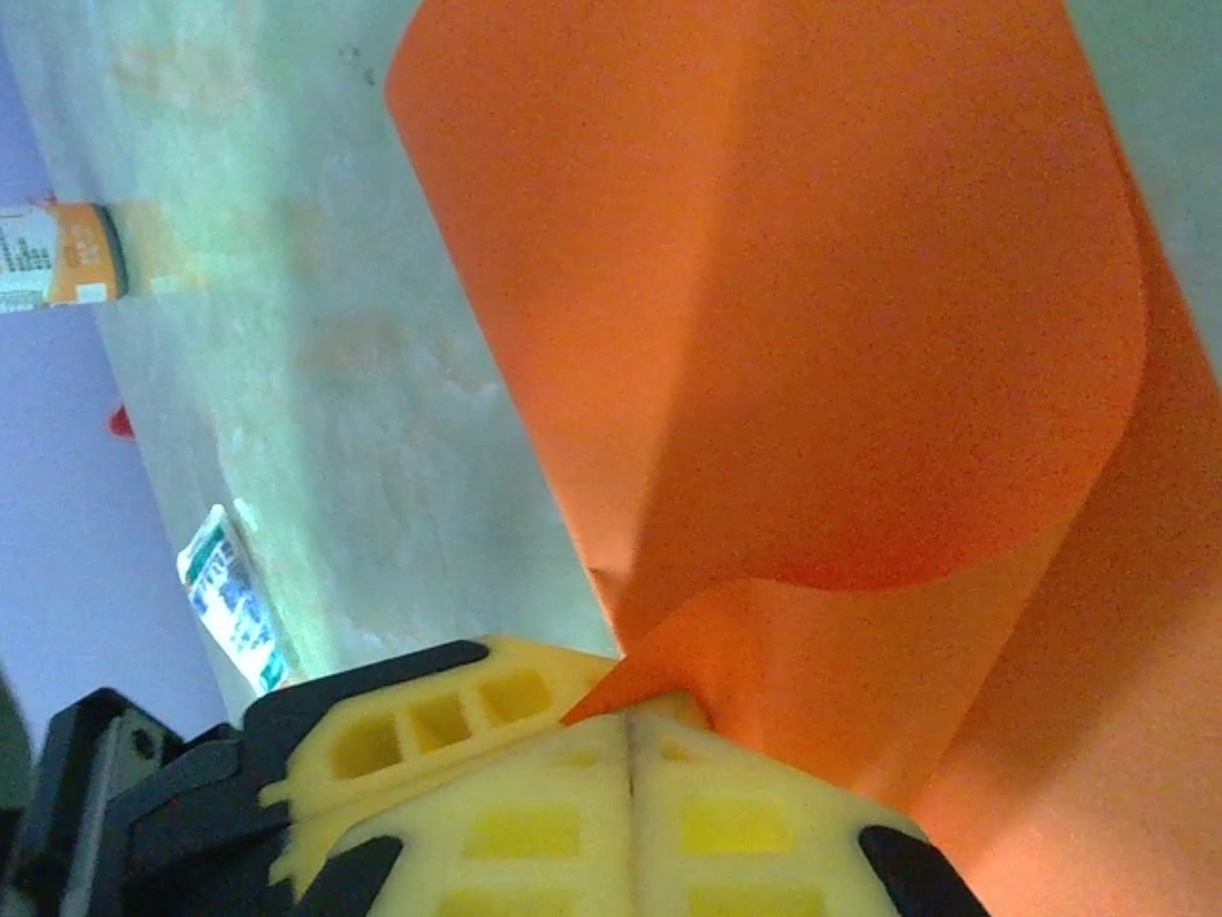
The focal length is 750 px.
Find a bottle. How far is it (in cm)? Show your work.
Position in the image: (62, 256)
Edge pixels: (53, 202), (64, 303)
Apparent size = √((64 - 53)² + (303 - 202)²) = 102 px
Physical size ≈ 5.1 cm
Distance from the camera = focal length · physical size / apparent size = 750 · 5.1 / 102 = 37.5 cm
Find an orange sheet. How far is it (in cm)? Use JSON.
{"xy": [829, 304], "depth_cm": 8.9}
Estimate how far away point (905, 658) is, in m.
0.095
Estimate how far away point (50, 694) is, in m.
0.568
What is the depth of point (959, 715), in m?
0.092
